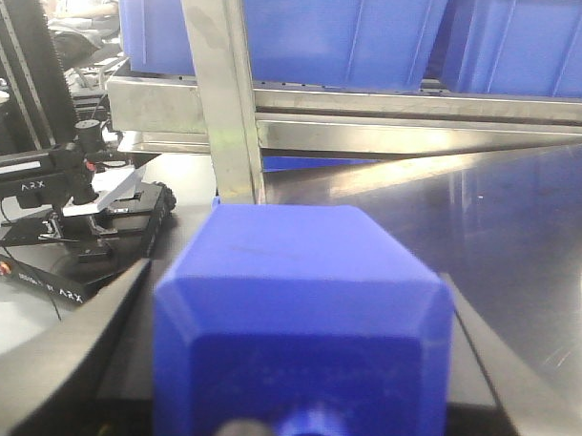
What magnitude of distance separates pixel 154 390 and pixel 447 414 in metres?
0.044

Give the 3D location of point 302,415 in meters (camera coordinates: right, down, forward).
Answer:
(0.002, 0.028, 0.070)

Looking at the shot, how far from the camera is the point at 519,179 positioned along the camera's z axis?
0.582 metres

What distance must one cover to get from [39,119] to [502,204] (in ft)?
3.719

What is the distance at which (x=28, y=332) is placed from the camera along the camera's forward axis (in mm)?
1347

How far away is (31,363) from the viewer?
0.071 m

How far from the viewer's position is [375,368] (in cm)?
6.8

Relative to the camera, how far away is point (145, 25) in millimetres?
610

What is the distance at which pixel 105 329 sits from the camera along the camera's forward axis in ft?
0.273

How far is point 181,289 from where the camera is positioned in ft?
0.222

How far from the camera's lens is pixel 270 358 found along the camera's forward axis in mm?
68

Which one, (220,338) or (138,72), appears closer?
(220,338)

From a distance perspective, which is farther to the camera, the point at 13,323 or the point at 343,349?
the point at 13,323

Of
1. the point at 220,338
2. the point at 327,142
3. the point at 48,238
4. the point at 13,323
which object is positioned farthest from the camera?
the point at 48,238

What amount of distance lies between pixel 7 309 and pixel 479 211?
1.429 meters

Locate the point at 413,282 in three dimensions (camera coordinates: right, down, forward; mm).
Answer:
(18, 9, 69)

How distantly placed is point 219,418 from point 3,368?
0.032 m

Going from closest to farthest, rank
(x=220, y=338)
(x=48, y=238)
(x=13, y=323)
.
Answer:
1. (x=220, y=338)
2. (x=13, y=323)
3. (x=48, y=238)

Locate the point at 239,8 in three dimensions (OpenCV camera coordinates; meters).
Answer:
(-0.058, -0.233, 0.515)

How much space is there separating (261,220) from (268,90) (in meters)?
0.551

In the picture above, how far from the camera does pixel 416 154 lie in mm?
648

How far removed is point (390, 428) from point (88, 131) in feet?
3.988

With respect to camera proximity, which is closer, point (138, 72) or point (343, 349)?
point (343, 349)
